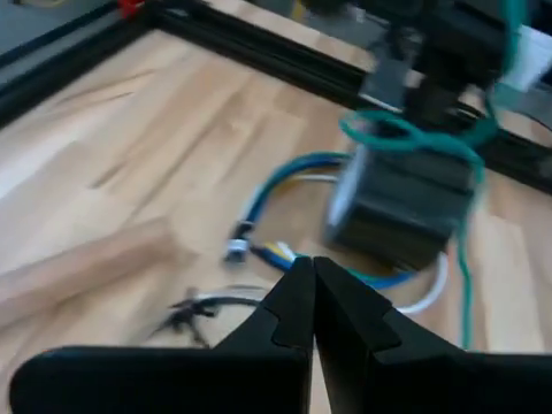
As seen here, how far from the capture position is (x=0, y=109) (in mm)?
303

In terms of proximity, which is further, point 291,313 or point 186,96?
point 186,96

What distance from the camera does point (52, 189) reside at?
28.3 cm

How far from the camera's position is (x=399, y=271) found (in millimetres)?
314

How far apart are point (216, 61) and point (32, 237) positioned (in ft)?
0.995

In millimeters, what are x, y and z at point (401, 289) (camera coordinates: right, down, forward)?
(104, 68, 308)

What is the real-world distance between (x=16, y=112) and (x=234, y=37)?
27.5 centimetres

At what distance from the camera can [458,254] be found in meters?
0.354

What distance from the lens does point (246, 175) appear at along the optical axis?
0.348 m

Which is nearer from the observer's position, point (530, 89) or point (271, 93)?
point (271, 93)

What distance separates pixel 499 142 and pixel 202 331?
1.378 ft

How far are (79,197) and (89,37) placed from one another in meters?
0.207

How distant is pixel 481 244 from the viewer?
372 millimetres

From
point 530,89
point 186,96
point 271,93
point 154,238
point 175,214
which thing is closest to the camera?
point 154,238

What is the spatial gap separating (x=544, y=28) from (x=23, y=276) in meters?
0.852

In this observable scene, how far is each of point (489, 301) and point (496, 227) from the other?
0.340ft

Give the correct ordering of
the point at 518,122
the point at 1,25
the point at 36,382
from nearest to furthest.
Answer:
1. the point at 36,382
2. the point at 518,122
3. the point at 1,25

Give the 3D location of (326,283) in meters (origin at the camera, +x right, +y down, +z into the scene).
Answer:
(0.011, 0.017, 0.084)

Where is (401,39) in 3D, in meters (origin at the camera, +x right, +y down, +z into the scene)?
(0.187, -0.249, 0.559)

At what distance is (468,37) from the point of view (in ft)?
1.229

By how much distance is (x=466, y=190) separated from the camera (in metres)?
0.254

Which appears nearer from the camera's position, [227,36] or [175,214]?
[175,214]

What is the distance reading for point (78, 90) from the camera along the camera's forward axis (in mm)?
362
